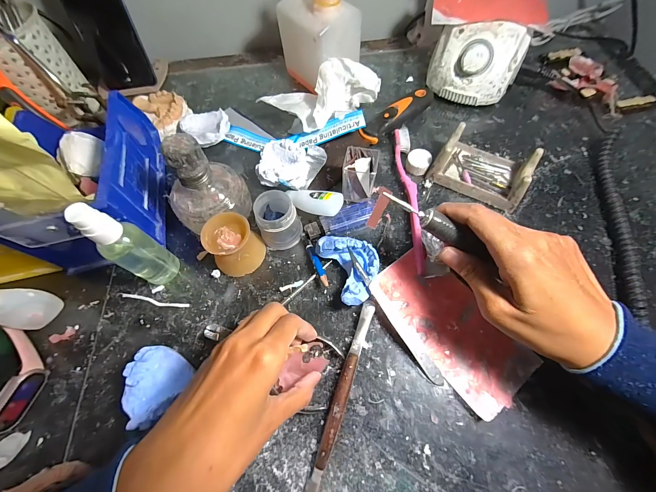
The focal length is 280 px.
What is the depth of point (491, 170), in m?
0.288
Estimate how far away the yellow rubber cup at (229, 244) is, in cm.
27.3
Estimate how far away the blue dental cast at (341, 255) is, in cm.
26.8
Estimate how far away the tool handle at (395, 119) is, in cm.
35.8
